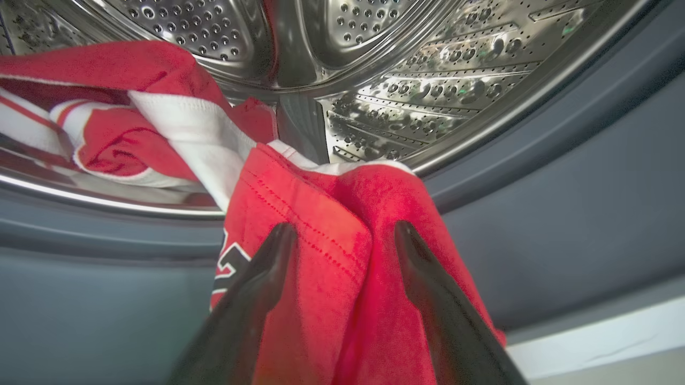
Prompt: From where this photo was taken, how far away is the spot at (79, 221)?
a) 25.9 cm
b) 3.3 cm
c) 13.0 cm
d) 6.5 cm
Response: c

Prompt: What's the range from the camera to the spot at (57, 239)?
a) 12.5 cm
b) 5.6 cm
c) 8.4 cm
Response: a

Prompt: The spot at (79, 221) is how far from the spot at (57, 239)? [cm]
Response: 1.3 cm.

